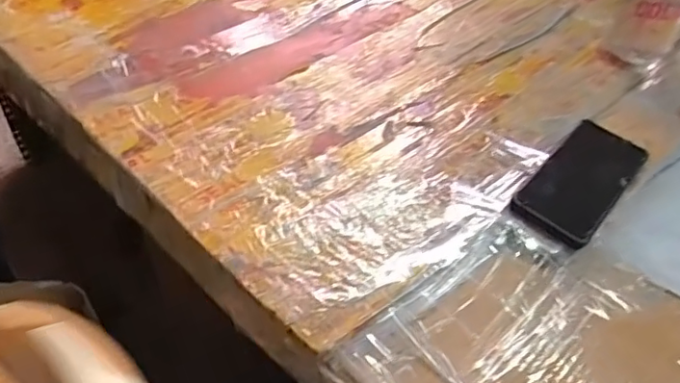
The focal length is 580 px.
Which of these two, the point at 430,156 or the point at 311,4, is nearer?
the point at 430,156

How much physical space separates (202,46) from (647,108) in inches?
20.96

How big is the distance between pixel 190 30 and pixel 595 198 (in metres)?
0.516

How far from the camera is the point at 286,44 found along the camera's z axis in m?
0.735

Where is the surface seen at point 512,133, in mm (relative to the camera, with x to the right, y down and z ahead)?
(194, -65, 651)

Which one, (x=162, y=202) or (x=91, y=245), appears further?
(x=91, y=245)

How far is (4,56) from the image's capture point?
0.695m

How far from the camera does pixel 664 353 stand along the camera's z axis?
0.467 m

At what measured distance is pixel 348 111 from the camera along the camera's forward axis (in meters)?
0.653

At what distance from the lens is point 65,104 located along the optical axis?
0.625 metres

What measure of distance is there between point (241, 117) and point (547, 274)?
0.347m

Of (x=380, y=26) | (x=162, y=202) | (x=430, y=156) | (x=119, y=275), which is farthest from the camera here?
(x=119, y=275)

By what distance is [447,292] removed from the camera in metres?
0.489

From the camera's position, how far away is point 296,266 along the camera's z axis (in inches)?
19.31

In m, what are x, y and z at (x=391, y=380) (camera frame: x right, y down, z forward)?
(0.039, 0.143, 0.439)

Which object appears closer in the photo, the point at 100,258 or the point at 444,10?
the point at 444,10

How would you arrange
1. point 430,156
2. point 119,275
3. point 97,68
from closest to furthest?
point 430,156 → point 97,68 → point 119,275

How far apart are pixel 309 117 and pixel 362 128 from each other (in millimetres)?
62

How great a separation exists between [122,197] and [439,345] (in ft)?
1.134

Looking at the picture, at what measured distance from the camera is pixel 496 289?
492 mm

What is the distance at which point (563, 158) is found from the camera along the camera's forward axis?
576mm

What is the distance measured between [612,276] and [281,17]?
0.511 meters

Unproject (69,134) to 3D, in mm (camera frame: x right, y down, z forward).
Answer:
(-289, -61, 638)
